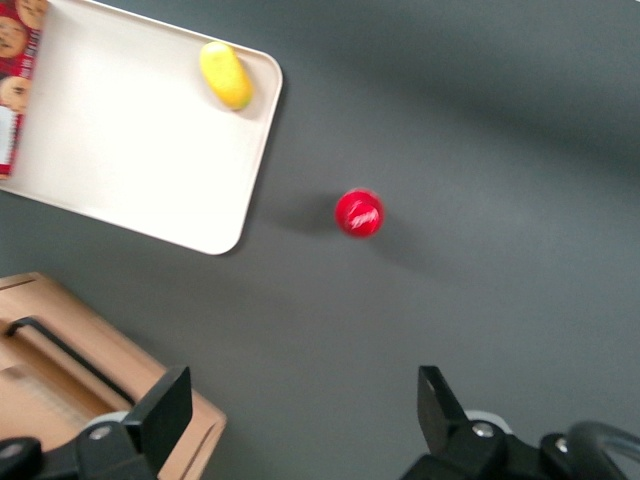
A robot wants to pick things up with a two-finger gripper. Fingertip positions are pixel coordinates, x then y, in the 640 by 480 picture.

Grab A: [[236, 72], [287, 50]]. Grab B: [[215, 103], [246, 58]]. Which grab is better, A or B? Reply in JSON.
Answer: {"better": "B", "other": "finger_hits_object"}

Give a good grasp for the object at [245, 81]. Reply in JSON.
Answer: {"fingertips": [[207, 93], [252, 65]]}

